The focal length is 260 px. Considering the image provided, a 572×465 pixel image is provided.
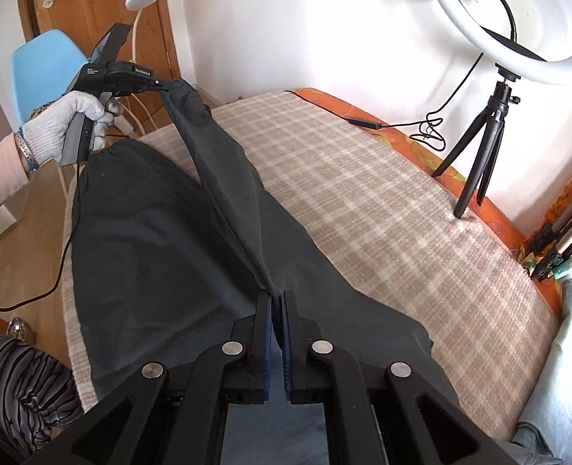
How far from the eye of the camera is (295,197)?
13.07 inches

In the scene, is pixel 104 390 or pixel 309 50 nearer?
pixel 104 390

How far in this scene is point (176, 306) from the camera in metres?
0.231

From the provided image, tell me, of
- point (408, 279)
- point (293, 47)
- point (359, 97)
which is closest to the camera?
point (408, 279)

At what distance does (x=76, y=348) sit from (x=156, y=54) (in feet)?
5.549

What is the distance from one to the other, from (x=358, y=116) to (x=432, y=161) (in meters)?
0.193

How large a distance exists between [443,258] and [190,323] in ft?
0.978

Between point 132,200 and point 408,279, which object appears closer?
point 408,279

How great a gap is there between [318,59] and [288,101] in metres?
0.164

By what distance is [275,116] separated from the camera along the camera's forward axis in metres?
0.483

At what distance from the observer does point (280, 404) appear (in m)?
0.175

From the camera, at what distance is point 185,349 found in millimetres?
205

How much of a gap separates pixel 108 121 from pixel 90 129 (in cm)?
3.1

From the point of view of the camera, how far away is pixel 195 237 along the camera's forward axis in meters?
0.281

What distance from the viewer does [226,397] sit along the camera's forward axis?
6.1 centimetres

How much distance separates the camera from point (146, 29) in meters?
0.983

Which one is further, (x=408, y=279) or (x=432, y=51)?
(x=432, y=51)

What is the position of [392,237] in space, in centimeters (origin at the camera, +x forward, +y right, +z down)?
(29.3, 13.0, 0.6)

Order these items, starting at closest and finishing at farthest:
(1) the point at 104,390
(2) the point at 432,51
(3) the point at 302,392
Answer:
(3) the point at 302,392 → (1) the point at 104,390 → (2) the point at 432,51

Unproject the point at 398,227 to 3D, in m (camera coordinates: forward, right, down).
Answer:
(0.302, 0.143, -0.007)

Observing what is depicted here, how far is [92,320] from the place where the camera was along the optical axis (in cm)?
21.0

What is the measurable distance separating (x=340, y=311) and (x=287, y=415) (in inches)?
4.18

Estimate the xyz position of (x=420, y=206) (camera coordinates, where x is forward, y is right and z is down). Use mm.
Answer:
(325, 192, -36)
